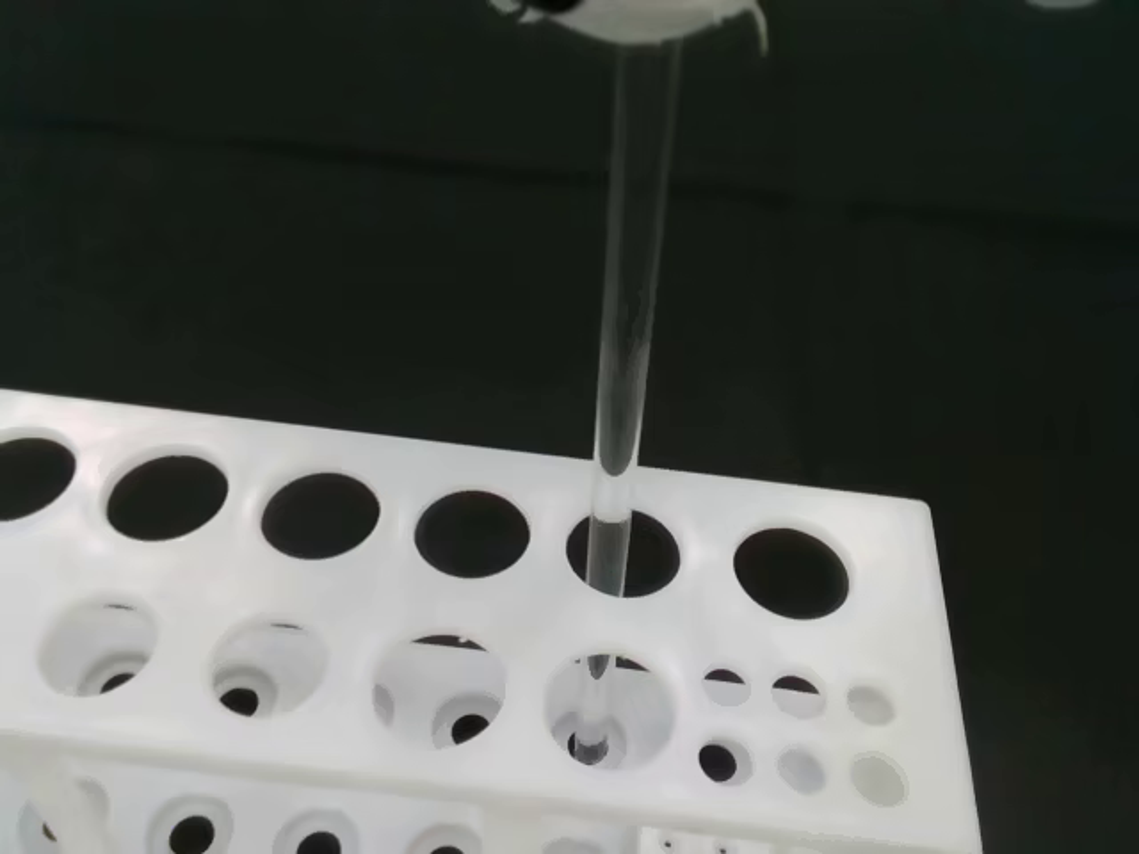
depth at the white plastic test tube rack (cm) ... 18.4
